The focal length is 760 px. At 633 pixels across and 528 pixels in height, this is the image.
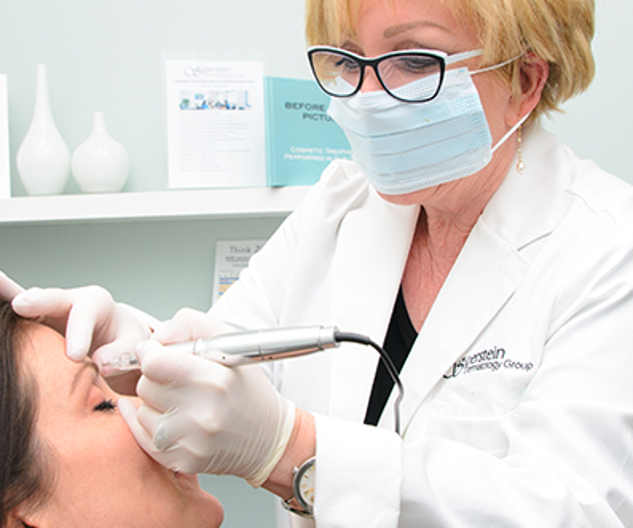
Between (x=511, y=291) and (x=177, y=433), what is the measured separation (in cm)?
59

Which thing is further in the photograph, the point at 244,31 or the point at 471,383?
the point at 244,31

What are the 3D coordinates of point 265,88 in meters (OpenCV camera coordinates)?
(-0.14, -0.47, 2.08)

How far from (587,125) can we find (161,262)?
1300mm

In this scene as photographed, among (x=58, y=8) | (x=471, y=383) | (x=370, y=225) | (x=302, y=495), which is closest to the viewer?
(x=302, y=495)

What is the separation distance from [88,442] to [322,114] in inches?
54.2

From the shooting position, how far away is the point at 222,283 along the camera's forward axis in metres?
2.22

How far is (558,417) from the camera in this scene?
938 millimetres

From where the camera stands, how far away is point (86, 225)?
7.27 feet

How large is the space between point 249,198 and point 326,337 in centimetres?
128

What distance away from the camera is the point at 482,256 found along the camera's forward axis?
48.6 inches

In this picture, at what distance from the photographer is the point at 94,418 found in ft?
3.17

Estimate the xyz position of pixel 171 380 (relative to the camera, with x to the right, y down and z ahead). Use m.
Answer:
(-0.15, 0.12, 0.80)

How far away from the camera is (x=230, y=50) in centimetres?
224

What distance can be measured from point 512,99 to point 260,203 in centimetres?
91

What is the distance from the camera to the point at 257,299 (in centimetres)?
149

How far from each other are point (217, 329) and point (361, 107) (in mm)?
415

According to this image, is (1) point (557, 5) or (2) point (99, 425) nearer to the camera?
(2) point (99, 425)

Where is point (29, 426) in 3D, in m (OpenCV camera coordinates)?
(-0.36, 0.20, 0.92)

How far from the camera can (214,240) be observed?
7.41ft

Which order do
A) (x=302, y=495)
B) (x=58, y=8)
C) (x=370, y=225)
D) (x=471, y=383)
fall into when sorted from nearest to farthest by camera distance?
(x=302, y=495) → (x=471, y=383) → (x=370, y=225) → (x=58, y=8)

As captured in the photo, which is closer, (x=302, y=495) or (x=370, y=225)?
(x=302, y=495)

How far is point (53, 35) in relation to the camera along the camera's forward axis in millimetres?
2184
